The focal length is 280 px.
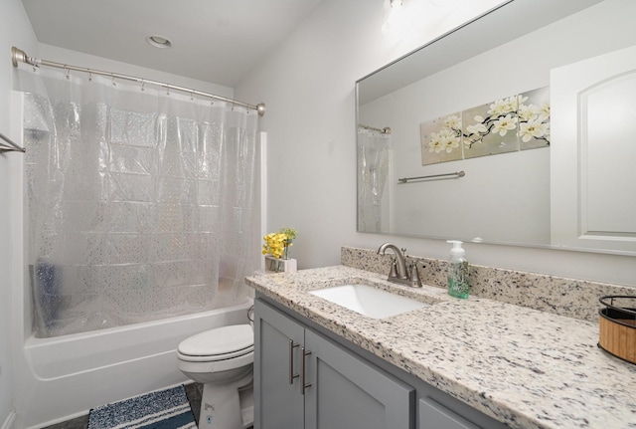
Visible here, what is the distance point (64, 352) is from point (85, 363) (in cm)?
13

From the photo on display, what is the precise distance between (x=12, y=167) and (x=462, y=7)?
2350mm

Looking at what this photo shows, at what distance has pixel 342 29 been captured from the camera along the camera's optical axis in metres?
1.58

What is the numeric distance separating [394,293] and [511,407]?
697mm

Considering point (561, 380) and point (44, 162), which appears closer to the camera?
point (561, 380)

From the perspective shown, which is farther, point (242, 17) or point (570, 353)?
point (242, 17)

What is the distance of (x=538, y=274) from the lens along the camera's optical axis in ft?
2.72

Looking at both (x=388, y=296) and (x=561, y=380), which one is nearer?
(x=561, y=380)

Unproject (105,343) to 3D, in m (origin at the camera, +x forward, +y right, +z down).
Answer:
(1.76, -1.32, 0.80)

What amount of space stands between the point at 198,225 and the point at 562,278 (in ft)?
6.78

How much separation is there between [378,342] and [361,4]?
62.9 inches

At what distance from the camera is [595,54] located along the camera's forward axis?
29.4 inches

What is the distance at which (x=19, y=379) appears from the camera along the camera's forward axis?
1.54 metres

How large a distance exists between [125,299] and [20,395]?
639mm

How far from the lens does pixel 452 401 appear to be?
51cm

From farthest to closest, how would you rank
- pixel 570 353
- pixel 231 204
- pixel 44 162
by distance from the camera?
1. pixel 231 204
2. pixel 44 162
3. pixel 570 353

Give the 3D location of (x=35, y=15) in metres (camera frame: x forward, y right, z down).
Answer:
(1.84, -1.84, -1.29)

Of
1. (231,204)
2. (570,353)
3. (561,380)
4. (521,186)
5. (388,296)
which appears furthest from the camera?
(231,204)

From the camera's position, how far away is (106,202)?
5.97 ft

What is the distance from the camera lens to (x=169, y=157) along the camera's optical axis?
202 cm

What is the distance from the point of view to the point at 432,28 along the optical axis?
1136 millimetres

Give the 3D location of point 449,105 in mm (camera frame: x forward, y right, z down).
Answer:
(1090, 508, -422)

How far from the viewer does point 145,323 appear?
191 cm
